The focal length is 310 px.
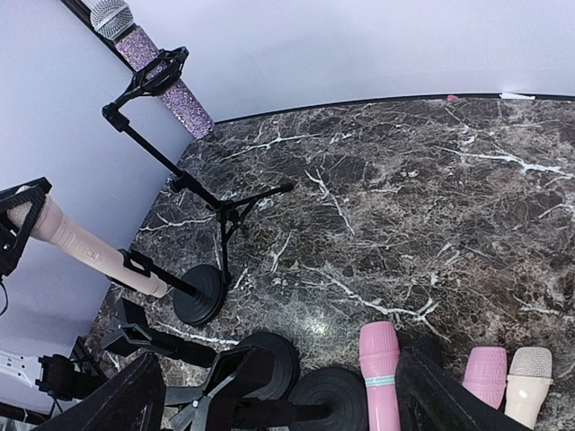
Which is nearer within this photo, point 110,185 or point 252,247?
point 252,247

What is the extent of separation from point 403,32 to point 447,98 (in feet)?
0.455

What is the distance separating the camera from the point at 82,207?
685 mm

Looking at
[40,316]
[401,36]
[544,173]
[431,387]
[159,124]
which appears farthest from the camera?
[159,124]

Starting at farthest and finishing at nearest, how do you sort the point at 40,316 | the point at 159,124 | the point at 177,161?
the point at 177,161 → the point at 159,124 → the point at 40,316

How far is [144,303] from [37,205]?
1.351ft

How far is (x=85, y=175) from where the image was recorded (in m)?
0.685

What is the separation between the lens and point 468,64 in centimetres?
40.4

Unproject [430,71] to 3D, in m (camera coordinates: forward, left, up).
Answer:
(0.454, -0.266, 0.254)

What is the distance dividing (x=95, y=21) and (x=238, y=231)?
40.9 cm

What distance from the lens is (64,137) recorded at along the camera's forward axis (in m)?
0.626

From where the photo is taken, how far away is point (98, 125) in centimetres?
69.5

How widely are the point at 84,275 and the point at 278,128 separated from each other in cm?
62.3

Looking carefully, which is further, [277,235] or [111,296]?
[111,296]

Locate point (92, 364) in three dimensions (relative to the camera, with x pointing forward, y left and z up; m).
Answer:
(0.574, 0.440, -0.348)

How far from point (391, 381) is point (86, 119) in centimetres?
84.2

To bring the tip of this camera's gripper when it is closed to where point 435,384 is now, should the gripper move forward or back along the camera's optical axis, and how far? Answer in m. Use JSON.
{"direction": "back", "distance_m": 0.025}

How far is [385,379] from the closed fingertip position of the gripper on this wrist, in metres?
0.232

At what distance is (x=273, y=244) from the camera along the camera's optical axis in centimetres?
49.2

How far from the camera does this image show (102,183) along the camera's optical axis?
726mm

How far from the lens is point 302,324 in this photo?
0.391m

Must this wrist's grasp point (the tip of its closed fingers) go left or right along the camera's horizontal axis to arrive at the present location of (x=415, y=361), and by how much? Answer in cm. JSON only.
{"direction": "right", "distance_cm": 4.3}

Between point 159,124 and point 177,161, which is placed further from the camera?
point 177,161

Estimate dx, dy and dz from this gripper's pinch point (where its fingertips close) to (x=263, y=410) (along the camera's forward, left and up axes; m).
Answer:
(0.105, 0.012, -0.093)

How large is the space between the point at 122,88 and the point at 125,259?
0.616m

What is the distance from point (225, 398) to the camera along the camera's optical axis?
153 mm

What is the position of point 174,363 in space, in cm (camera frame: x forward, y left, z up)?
(46.5, 17.8, -25.1)
